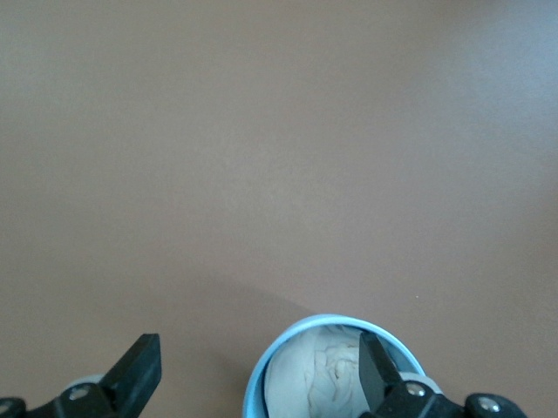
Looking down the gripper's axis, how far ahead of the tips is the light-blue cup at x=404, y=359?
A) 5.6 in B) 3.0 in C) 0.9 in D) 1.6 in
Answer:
D
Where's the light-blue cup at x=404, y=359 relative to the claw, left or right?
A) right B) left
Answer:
A
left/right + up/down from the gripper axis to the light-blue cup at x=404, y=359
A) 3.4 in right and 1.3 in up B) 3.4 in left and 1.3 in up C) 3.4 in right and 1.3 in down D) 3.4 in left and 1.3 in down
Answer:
C
